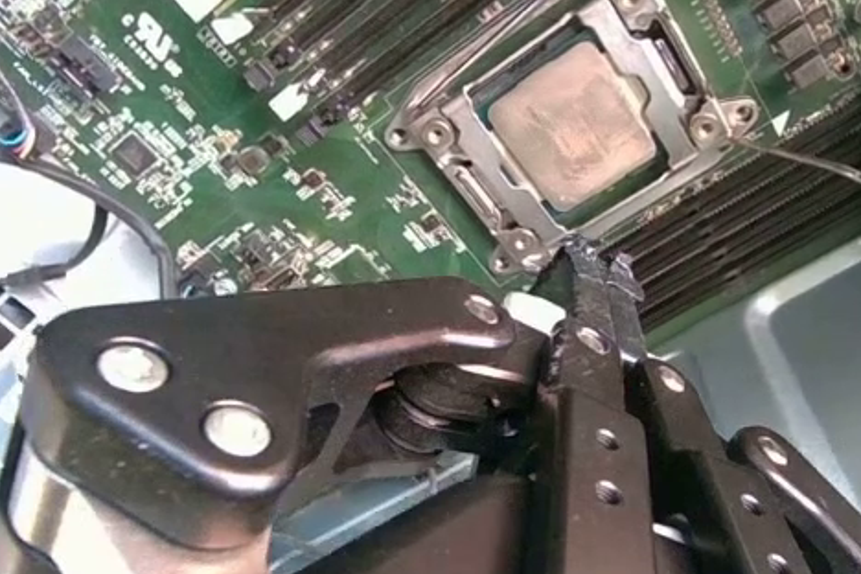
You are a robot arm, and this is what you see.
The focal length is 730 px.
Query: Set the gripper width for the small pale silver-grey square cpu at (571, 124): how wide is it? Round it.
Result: 4 cm
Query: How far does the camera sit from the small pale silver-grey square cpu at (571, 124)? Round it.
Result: 22 cm
